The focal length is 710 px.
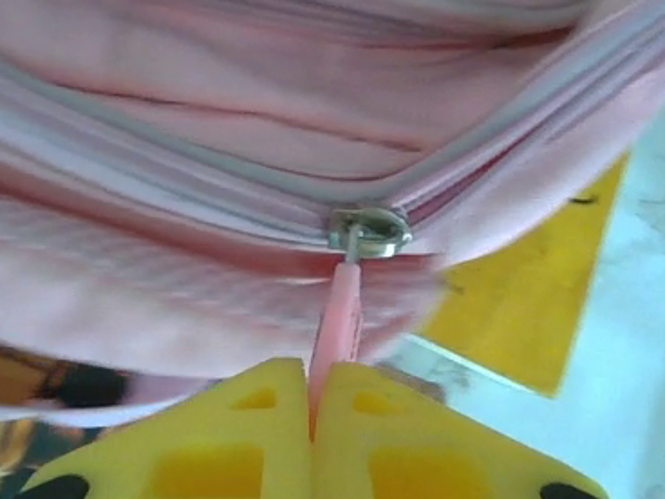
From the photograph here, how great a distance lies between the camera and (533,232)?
239 millimetres

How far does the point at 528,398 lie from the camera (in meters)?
0.255

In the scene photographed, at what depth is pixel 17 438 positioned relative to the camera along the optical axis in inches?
6.91

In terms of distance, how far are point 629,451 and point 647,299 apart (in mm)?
57

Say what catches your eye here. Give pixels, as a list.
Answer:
- metal slider (369,232)

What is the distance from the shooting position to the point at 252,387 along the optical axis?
8.5cm

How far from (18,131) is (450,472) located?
0.306ft

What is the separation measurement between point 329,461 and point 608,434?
226 millimetres

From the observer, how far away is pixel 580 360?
265 millimetres

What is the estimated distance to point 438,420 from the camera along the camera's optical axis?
78 millimetres

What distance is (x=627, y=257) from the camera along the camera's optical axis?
277 mm

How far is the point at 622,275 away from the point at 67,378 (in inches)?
8.00

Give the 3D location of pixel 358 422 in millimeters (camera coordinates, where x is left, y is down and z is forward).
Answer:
(-3, 18, 77)

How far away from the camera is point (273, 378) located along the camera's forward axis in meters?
0.087

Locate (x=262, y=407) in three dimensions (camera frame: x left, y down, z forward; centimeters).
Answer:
(0.8, 1.8, 8.2)
